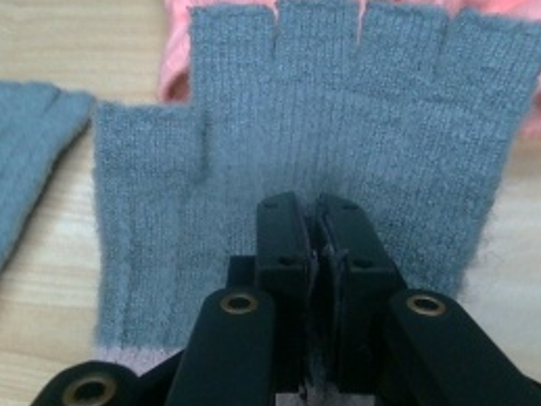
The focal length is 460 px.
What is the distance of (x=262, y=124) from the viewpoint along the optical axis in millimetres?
115

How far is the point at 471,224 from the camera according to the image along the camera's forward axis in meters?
0.12

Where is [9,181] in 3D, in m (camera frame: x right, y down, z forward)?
(-0.119, -0.010, 0.203)

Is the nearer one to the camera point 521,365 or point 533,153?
point 521,365

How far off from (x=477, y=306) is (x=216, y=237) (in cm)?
11.0

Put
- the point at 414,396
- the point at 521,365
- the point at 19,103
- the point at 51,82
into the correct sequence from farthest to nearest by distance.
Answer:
the point at 51,82 → the point at 19,103 → the point at 521,365 → the point at 414,396

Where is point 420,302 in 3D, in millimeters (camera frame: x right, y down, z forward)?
(24, 16, 71)

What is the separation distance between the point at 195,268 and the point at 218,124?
0.04 m

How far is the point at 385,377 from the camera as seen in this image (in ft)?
0.24

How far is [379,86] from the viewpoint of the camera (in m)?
0.11

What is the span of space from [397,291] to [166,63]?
0.16 meters

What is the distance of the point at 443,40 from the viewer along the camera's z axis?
110mm

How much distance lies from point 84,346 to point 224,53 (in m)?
0.13

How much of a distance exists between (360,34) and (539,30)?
39mm

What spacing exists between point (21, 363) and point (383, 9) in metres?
0.18

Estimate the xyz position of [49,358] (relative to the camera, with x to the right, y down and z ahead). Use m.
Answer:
(-0.086, 0.061, 0.172)

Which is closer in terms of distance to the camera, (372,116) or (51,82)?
(372,116)

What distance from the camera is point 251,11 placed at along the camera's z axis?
0.362ft

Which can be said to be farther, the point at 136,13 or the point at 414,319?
the point at 136,13

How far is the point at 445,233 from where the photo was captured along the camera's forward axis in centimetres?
12.0

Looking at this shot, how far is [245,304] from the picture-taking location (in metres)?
0.07

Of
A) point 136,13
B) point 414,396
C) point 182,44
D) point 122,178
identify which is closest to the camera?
point 414,396

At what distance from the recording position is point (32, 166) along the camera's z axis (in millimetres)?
206
